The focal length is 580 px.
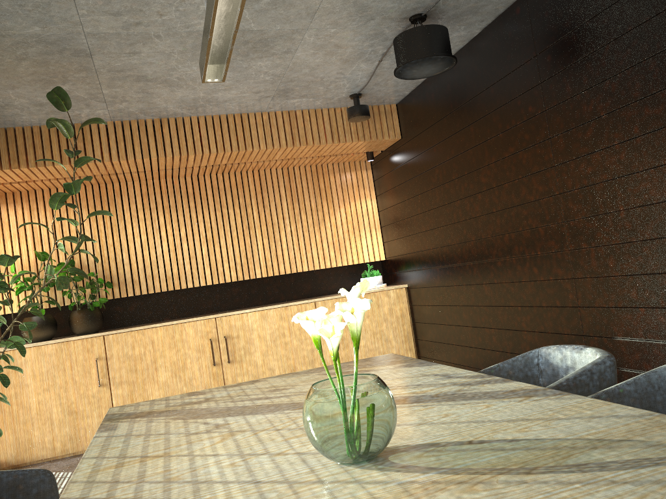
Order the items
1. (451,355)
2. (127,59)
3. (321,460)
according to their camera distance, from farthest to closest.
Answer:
(451,355) → (127,59) → (321,460)

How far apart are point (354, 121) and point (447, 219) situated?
5.05 ft

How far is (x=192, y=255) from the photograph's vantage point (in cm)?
736

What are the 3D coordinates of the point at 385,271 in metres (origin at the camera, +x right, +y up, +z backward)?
(0.74, -0.31, -8.16)

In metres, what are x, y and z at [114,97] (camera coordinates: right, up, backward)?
(-2.07, 1.44, -5.46)

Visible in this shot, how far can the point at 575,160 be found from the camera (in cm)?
424

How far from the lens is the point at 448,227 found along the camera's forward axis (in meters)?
6.22

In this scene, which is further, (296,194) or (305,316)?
(296,194)

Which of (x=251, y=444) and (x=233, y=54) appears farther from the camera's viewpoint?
(x=233, y=54)

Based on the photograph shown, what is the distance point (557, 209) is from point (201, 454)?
3.44 meters

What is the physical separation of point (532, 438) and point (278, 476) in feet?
2.53

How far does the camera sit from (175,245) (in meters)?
7.32

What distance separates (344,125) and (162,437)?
5.05 meters

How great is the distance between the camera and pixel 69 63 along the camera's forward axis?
4.61m

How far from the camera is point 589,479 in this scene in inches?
54.1

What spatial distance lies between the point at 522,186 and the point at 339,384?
12.0 ft

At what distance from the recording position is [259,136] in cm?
658

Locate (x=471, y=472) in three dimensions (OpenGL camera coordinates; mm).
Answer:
(368, -592, -1534)

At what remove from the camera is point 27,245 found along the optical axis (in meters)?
7.03

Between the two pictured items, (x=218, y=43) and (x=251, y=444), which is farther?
(x=218, y=43)

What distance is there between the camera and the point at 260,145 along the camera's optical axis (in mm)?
6567

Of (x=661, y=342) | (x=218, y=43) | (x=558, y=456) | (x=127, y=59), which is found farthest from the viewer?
(x=127, y=59)

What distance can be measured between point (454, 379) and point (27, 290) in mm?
5524
